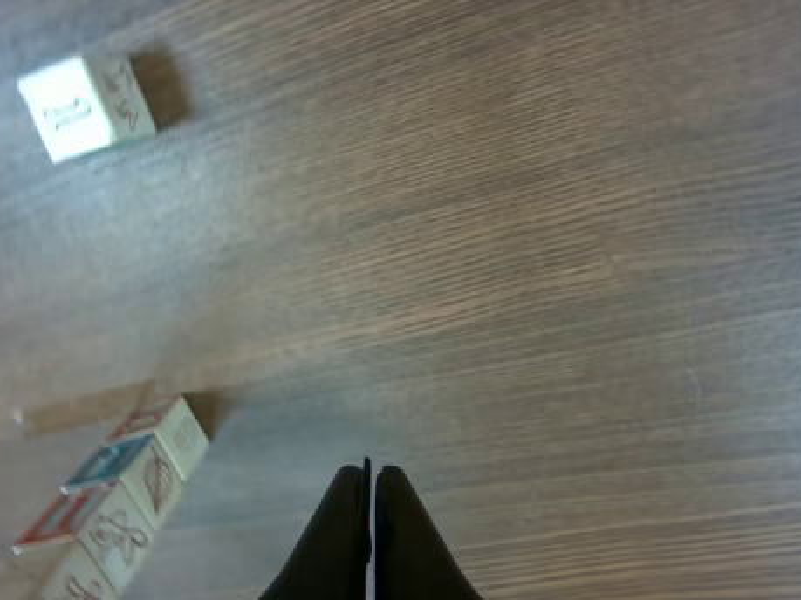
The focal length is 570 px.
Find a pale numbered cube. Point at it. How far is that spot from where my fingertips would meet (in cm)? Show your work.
Where the fingertips would meet: at (370, 492), depth ≈ 9.5 cm
Pale numbered cube: at (91, 518), depth ≈ 20.1 cm
Forward = object depth - fingertip depth = 20.1 - 9.5 = 10.6 cm
Right of the fingertips ≈ -10.0 cm
Down from the fingertips ≈ 4.9 cm
Distance = √(forward² + right² + down²) = √(10.6² + (-10.0)² + 4.9²) = 15.4 cm
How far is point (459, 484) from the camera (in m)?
0.269
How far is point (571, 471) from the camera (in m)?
0.257
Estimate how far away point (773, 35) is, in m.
0.185
